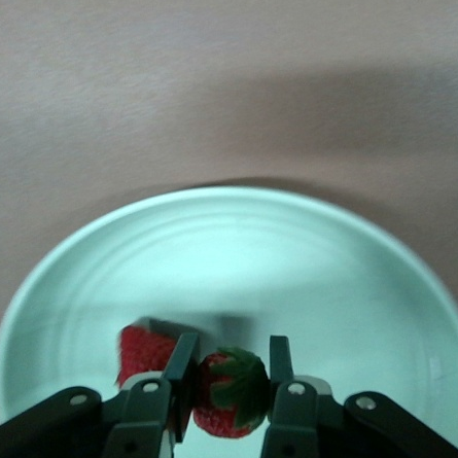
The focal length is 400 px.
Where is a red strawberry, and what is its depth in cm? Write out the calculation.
Location: (231, 408)
Opposite edges: (227, 436), (238, 349)
Size in pixels = √((238 − 227)² + (436 − 349)²) = 88 px
Real size ≈ 2.8 cm
Depth = focal length × real size / size in pixels = 400 × 2.8 / 88 = 12.7 cm
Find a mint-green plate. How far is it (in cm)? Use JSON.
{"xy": [247, 265], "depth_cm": 16.5}
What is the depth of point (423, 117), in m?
0.153
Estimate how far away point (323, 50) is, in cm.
14.8
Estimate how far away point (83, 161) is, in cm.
16.2
